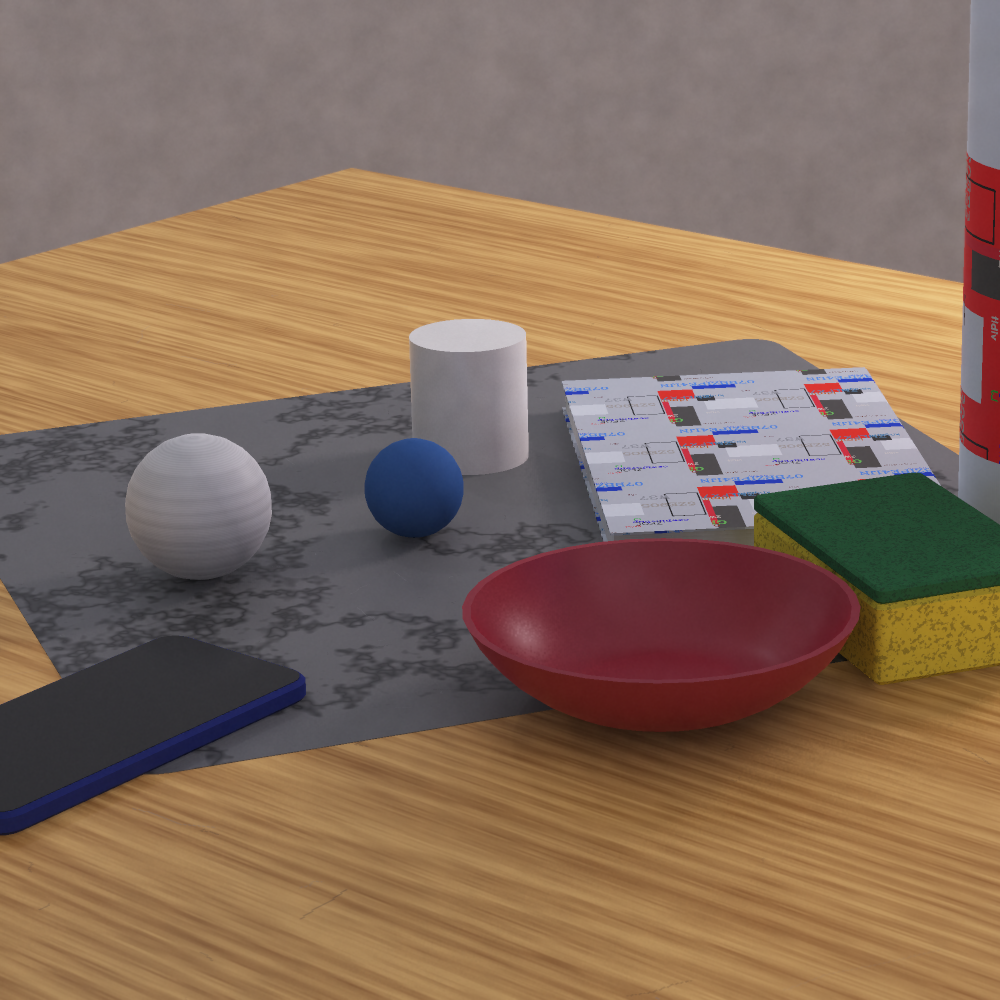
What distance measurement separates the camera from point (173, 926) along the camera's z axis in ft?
3.138

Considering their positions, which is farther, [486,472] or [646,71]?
[646,71]

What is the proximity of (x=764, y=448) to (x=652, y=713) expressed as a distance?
0.972ft

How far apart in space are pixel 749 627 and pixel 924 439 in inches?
10.29

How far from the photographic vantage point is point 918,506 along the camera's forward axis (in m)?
1.184

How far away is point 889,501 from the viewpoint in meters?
1.191

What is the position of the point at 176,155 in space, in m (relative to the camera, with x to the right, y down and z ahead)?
(-0.429, -0.457, 4.204)

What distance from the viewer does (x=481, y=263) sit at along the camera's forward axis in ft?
5.483

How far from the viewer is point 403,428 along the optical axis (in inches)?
55.44

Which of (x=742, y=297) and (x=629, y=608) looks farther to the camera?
(x=742, y=297)

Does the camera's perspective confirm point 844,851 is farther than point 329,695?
No

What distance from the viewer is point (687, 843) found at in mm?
1002

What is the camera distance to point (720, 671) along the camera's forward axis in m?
1.124

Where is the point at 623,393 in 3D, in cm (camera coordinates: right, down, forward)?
(5.5, -4.7, 140.4)

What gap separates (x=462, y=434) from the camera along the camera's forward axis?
1340 mm

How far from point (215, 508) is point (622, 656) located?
173mm

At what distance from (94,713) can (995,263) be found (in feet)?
1.247

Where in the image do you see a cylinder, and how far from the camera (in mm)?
(471, 392), 1333 mm

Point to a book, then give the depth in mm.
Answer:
[726,446], 1331 mm
